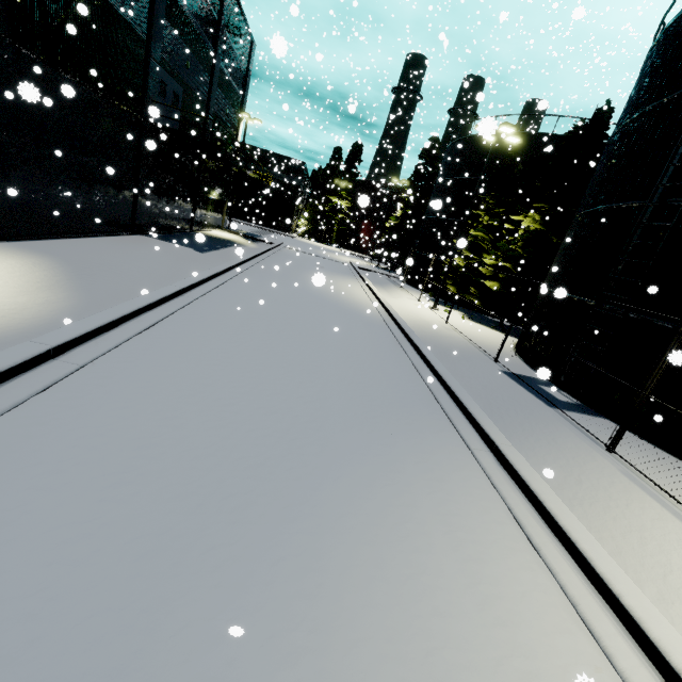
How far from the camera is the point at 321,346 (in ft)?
30.0

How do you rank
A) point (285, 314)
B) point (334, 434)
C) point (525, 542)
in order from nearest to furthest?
point (525, 542) → point (334, 434) → point (285, 314)

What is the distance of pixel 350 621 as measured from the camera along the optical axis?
9.39 feet

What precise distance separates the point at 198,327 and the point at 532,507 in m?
7.40

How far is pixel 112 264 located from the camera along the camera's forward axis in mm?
10953

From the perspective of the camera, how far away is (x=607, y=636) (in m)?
3.30

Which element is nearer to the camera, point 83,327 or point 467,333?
point 83,327

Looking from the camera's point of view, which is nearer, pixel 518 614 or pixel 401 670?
pixel 401 670

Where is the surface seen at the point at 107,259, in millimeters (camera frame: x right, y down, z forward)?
(-7701, -2684, 11227)

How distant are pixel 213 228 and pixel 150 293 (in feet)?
78.0

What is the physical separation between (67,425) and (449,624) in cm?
459

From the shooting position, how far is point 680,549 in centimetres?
498

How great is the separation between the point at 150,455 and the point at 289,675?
261 centimetres

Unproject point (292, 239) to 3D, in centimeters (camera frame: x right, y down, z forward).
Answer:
(-705, -1479, 4956)

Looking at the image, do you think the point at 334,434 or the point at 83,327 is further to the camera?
the point at 83,327

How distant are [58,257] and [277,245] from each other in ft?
74.1

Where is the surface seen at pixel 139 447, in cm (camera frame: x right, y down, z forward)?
(-239, 126, 404)

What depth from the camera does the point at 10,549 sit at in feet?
8.79

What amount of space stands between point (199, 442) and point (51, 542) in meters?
1.72

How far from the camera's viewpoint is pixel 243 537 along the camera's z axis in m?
3.31

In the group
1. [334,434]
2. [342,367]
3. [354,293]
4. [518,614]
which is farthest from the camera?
[354,293]

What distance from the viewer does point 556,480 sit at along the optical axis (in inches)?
247

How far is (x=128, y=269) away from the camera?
1130 cm
